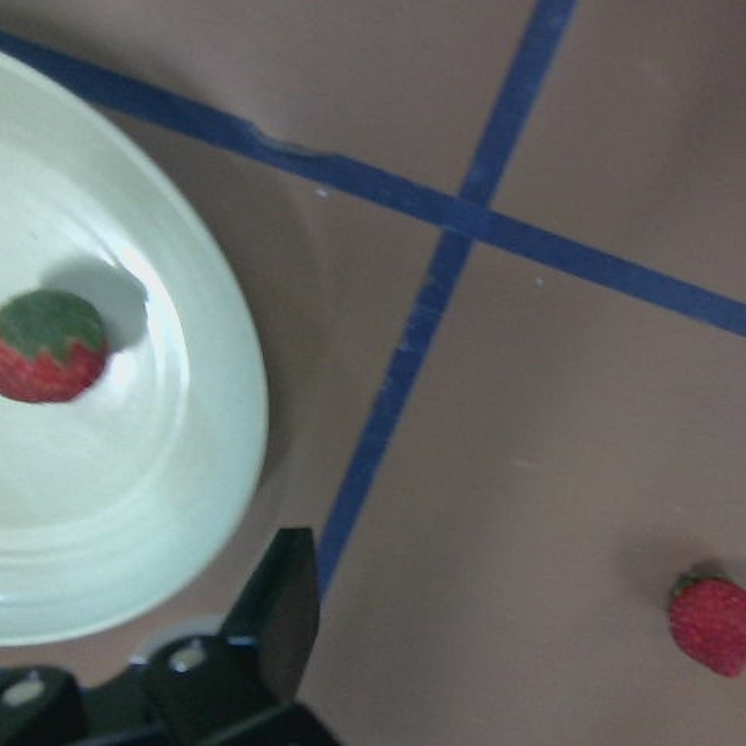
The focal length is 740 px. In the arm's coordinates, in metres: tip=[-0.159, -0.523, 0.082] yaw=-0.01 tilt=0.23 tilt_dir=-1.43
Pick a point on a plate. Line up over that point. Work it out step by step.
Plate: at (107, 494)
Spot straight below the gripper: (512, 378)
Gap right in the image ≈ -0.133 m
Gap up in the image ≈ -0.034 m
Image right, in the arm's axes = (cos(yaw), sin(yaw)) = (cos(-0.01), sin(-0.01)) = (1.000, -0.010)
Image up, in the arm's axes = (-sin(yaw), cos(yaw)) = (0.010, 1.000)
Move = gap right * image right + gap up * image up = -0.133 * (1.000, -0.010) + (-0.034) * (0.010, 1.000) = (-0.133, -0.033) m
New position = tip + move = (-0.159, -0.523) + (-0.133, -0.033) = (-0.292, -0.556) m
Length of the move = sqrt((-0.133)^2 + (-0.033)^2) = 0.137 m
Lined up to begin with (within 0.02 m)? 0.137 >= 0.02, so no
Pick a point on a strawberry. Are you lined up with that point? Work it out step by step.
Strawberry: at (44, 351)
Spot straight below the gripper: (512, 378)
Gap right in the image ≈ -0.124 m
Gap up in the image ≈ 0.027 m
Image right, in the arm's axes = (cos(yaw), sin(yaw)) = (cos(-0.01), sin(-0.01)) = (1.000, -0.010)
Image up, in the arm's axes = (-sin(yaw), cos(yaw)) = (0.010, 1.000)
Move = gap right * image right + gap up * image up = -0.124 * (1.000, -0.010) + 0.027 * (0.010, 1.000) = (-0.124, 0.028) m
New position = tip + move = (-0.159, -0.523) + (-0.124, 0.028) = (-0.283, -0.495) m
Length of the move = sqrt((-0.124)^2 + 0.028^2) = 0.127 m
Lined up (within 0.02 m)? 0.127 >= 0.02, so no
